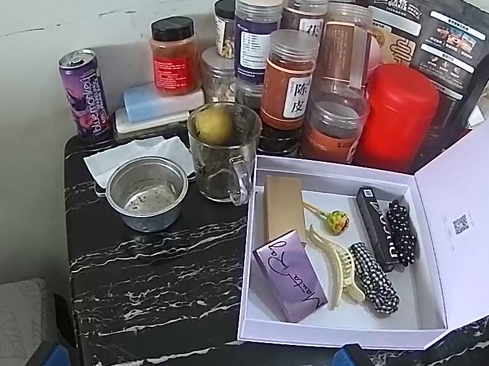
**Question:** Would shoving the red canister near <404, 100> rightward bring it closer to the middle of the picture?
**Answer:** No.

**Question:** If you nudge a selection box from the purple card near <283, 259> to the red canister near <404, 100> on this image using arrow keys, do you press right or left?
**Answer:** Right.

